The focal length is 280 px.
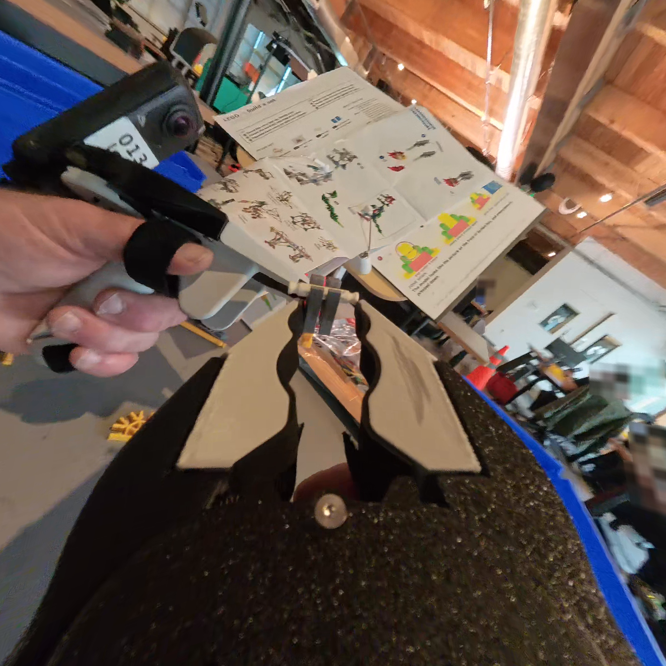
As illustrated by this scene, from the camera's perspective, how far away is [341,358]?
0.48 metres

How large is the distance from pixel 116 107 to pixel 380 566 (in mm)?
255

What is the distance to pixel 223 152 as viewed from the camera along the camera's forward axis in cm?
209.9

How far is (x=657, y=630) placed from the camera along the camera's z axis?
3.808 feet

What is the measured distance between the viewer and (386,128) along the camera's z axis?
439 millimetres

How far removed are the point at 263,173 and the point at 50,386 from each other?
30.4 cm

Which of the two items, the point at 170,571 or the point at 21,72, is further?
the point at 21,72

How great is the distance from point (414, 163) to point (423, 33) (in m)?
5.54

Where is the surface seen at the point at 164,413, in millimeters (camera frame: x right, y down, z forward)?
(-45, 21, 75)

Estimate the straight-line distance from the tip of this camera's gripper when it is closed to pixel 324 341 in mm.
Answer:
336

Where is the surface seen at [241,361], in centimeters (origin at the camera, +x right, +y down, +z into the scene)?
(-3.0, 0.9, 9.3)

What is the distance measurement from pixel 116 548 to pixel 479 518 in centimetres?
6.7

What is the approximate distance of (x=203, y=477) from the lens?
0.06 meters

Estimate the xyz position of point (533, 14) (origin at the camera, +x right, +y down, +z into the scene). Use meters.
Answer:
(1.558, -2.474, 2.170)

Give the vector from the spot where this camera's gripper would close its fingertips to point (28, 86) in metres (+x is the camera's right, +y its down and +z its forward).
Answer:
(-0.423, -0.327, 0.236)

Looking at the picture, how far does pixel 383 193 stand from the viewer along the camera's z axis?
398 mm

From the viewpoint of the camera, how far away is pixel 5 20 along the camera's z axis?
1.656 feet

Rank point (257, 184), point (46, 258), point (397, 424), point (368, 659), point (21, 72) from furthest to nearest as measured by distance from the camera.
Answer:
point (21, 72)
point (257, 184)
point (46, 258)
point (397, 424)
point (368, 659)

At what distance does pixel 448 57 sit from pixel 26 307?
21.727 feet

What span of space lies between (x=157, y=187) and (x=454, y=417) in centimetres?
17.2

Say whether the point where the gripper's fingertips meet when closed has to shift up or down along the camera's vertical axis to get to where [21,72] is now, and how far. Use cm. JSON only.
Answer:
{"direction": "up", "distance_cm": 33.5}

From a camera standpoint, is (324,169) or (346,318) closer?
(324,169)

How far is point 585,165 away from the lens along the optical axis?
4.08m

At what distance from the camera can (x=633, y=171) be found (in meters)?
3.83

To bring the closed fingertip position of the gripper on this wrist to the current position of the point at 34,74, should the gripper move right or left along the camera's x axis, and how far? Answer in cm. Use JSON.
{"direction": "left", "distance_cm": 40.9}

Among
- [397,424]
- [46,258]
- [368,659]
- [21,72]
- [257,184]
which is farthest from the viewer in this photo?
[21,72]

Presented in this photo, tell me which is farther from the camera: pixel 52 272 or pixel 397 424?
pixel 52 272
